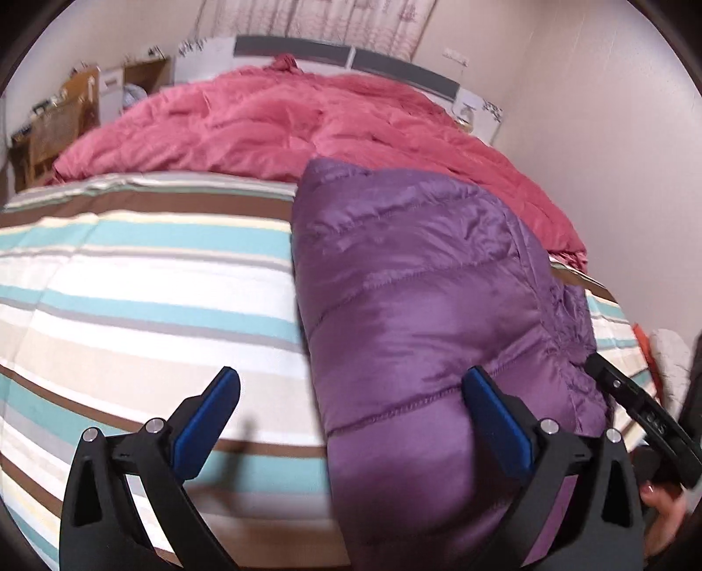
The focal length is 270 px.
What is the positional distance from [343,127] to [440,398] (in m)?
0.759

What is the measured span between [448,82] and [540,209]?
1.716 m

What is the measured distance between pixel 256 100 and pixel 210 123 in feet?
0.525

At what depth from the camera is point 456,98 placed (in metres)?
1.737

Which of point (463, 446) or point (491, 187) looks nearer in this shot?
point (463, 446)

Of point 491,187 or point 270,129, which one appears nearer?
point 270,129

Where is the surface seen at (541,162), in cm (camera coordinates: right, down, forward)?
(142.9, -100.9, 147.8)

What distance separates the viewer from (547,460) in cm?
4.9

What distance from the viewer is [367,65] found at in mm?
1517

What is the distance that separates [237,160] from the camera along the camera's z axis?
445 mm

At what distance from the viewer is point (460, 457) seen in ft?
0.301

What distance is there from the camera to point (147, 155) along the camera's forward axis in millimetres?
404

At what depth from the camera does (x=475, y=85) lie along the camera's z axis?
1.681 metres

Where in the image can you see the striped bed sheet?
(130, 280)

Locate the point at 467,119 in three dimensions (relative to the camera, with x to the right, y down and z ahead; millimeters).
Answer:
(1017, -1561, 1852)

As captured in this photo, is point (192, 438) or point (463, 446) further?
point (463, 446)

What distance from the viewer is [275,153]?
0.502m

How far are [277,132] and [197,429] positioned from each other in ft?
2.216

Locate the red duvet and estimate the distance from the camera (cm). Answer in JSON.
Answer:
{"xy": [306, 118], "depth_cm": 62.4}
